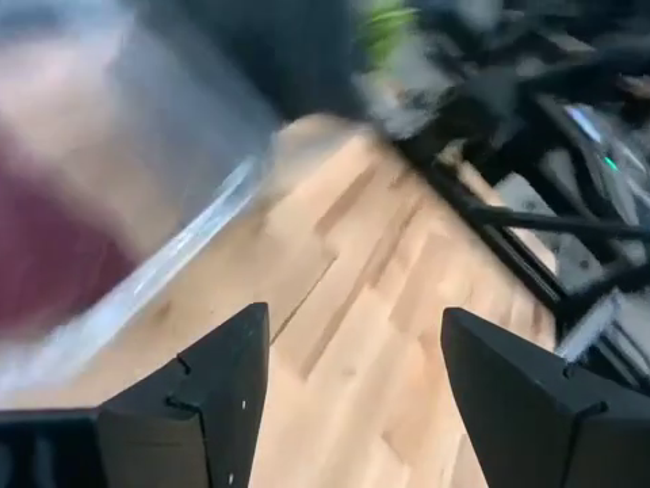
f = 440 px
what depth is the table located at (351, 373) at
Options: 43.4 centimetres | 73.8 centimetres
43.4 centimetres
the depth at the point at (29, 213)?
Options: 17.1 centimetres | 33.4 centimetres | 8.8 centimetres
33.4 centimetres
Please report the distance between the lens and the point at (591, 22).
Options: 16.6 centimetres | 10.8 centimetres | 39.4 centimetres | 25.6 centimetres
39.4 centimetres
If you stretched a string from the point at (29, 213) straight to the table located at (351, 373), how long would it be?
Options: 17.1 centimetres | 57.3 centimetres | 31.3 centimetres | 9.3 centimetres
31.3 centimetres
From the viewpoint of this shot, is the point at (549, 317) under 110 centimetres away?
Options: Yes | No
Yes
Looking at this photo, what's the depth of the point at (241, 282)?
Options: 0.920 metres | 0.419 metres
0.419 metres
